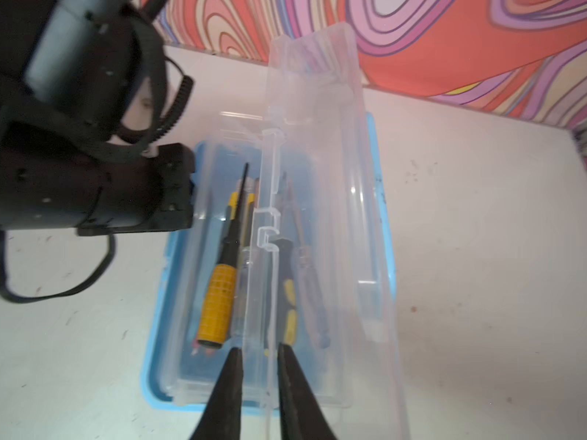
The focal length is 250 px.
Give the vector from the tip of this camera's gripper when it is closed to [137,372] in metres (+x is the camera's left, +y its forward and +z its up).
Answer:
(0.159, 0.160, -0.110)

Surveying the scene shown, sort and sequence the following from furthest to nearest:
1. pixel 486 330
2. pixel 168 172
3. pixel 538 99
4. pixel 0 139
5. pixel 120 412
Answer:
pixel 538 99 → pixel 486 330 → pixel 120 412 → pixel 168 172 → pixel 0 139

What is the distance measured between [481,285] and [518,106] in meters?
0.402

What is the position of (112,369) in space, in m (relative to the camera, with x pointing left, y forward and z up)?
(0.202, 0.249, -0.157)

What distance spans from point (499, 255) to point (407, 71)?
351 millimetres

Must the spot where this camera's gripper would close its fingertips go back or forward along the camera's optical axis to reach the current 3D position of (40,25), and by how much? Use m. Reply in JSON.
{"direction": "back", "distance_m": 0.017}

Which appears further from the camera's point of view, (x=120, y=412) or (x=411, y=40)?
(x=411, y=40)

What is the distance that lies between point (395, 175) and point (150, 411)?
44.9cm

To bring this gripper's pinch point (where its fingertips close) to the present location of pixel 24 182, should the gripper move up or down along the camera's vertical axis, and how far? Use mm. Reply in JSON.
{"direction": "up", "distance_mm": 66}

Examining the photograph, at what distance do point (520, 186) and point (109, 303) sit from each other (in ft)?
2.104

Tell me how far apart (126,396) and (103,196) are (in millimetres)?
230

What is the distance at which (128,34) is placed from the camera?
0.095 meters

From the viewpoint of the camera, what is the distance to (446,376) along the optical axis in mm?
319

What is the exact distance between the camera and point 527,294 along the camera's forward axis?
384 mm

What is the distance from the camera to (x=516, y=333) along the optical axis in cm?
35.7

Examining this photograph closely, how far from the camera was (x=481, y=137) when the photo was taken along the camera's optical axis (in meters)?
0.503

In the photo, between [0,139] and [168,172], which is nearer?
[0,139]

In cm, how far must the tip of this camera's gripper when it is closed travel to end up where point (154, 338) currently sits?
15.5

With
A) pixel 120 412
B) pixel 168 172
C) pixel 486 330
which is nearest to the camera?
pixel 168 172

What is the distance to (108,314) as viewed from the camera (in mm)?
268

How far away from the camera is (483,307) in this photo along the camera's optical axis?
1.196 ft

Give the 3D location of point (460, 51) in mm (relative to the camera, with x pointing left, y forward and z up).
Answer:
(-292, 491, 283)

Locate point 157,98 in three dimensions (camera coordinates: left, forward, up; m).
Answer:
(0.068, 0.114, 0.057)

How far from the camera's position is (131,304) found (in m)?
0.277

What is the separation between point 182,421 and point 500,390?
0.361m

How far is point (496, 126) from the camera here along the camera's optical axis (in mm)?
522

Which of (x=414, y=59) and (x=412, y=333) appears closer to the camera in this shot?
(x=412, y=333)
